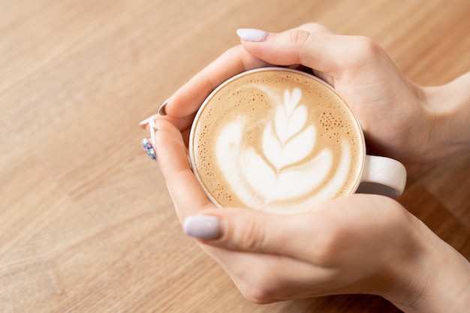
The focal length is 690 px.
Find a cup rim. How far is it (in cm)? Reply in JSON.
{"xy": [270, 69], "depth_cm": 39.9}
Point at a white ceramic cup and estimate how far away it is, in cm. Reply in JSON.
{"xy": [369, 168], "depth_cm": 37.4}
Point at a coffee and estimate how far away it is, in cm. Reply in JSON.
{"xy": [276, 143], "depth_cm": 38.0}
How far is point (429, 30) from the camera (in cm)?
48.4
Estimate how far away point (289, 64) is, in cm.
40.5
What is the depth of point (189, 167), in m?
0.381
